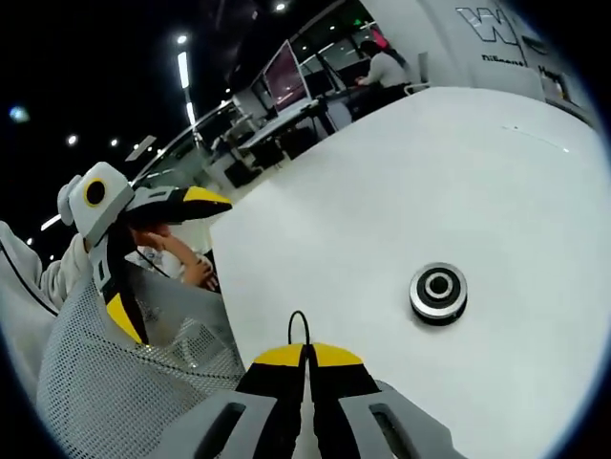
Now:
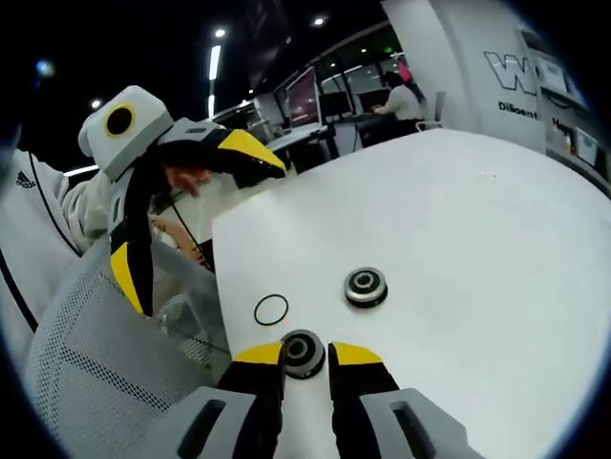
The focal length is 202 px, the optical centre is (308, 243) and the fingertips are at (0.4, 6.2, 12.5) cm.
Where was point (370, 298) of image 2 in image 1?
[452, 312]
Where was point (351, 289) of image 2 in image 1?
[422, 299]
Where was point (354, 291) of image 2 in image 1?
[427, 303]
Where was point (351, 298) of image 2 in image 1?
[424, 315]
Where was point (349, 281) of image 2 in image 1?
[417, 287]
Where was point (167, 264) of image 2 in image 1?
[163, 300]
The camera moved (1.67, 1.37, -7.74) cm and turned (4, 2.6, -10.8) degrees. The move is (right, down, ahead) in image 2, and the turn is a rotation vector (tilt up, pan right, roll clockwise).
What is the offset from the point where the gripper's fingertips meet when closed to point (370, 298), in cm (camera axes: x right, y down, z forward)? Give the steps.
Match in image 1: (452, 312)
Lens distortion: too large to triangulate
Estimated depth: about 17.4 cm
Right of the camera: about 5.7 cm
Down from the camera: about 5.1 cm
Offset = (right, down, depth) - fingertips = (5.7, 5.1, 17.4) - (0.4, 6.2, 12.5) = (5.3, -1.1, 4.9) cm
Would the fingertips close on that exact spot? no
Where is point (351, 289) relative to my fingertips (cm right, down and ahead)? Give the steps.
Match in image 1: (422, 299)
Lens distortion: too large to triangulate
Estimated depth: about 18.7 cm
Right of the camera: about 4.2 cm
Down from the camera: about 4.4 cm
Offset = (right, down, depth) - fingertips = (4.2, 4.4, 18.7) - (0.4, 6.2, 12.5) = (3.8, -1.8, 6.2) cm
Would the fingertips close on that exact spot? no
